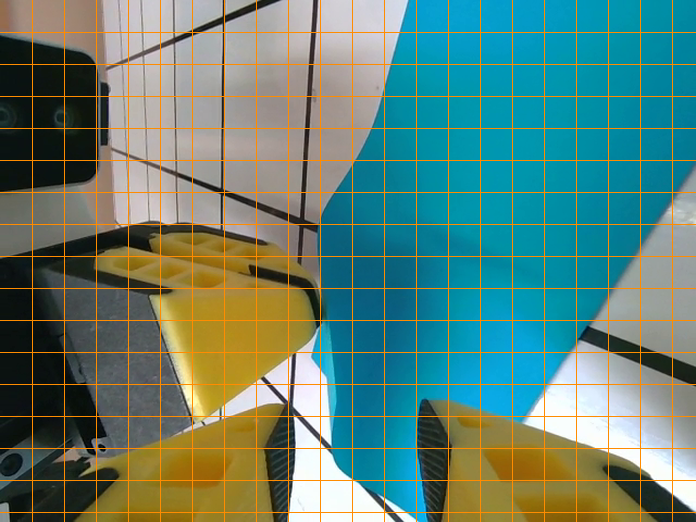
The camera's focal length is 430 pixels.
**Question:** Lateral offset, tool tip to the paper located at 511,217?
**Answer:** 0.042 metres to the right

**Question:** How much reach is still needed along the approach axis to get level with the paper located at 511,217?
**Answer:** Approx. 0.041 metres

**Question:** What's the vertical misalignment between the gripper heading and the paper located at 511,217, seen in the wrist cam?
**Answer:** 0.032 metres up

